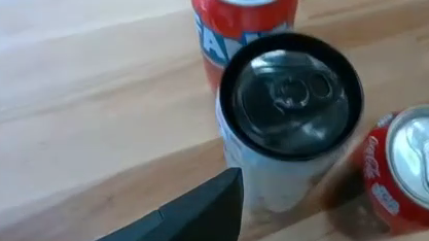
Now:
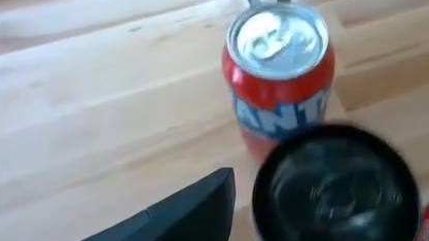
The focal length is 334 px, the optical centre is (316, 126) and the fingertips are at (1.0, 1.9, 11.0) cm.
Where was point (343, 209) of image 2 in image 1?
[299, 102]
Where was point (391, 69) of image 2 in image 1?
[351, 23]
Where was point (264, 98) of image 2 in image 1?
[230, 25]
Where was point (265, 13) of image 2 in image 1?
out of view
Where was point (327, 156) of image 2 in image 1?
[287, 60]
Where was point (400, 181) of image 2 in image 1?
[350, 92]
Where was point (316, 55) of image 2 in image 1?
out of view
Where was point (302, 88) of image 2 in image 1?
[267, 17]
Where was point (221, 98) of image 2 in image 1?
[187, 39]
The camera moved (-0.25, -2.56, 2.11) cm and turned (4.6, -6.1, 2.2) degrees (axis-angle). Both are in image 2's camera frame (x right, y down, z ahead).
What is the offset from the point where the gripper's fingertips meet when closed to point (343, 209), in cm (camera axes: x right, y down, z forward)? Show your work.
Match in image 1: (299, 102)
Lens distortion: small
With the camera's turn undone = (299, 102) rotated by (-4.6, 6.1, -2.2) degrees = (334, 129)
Disparity in y = 129 - 209 = -80 px
Pixels from centre = 129 - 126 = 3 px
Depth = (focal length * move down - pixels from centre * move ahead) / disparity = (334 * (-2.56) - 3 * 2.11) / (-80) = (-855.04 - 6.33) / (-80) = -861.37 / (-80) = 10.8 cm
Right of the camera = (x - centre x) * depth / focal length = (343 - 316) * 10.8 / 334 = 0.9 cm
Down from the camera = (y - centre y) * depth / focal length = (209 - 126) * 10.8 / 334 = 2.7 cm
Offset = (right, down, depth) - fingertips = (0.9, 2.7, 10.8) - (1.0, 1.9, 11.0) = (-0.1, 0.8, -0.2) cm
Is that point where the fingertips would close? yes
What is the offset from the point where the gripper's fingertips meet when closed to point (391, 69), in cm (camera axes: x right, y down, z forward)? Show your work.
Match in image 1: (351, 23)
Lens distortion: small
With the camera's turn undone = (351, 23) rotated by (-4.6, 6.1, -2.2) degrees = (383, 48)
Disparity in y = 48 - 69 = -21 px
Pixels from centre = 48 - 126 = -78 px
Depth = (focal length * move down - pixels from centre * move ahead) / disparity = (334 * (-2.56) - (-78) * 2.11) / (-21) = (-855.04 - (-164.58)) / (-21) = -690.46 / (-21) = 32.9 cm
Right of the camera = (x - centre x) * depth / focal length = (391 - 316) * 32.9 / 334 = 7.4 cm
Down from the camera = (y - centre y) * depth / focal length = (69 - 126) * 32.9 / 334 = -5.6 cm
Offset = (right, down, depth) - fingertips = (7.4, -5.6, 32.9) - (1.0, 1.9, 11.0) = (6.4, -7.5, 21.9) cm
Is that point where the fingertips would close? no
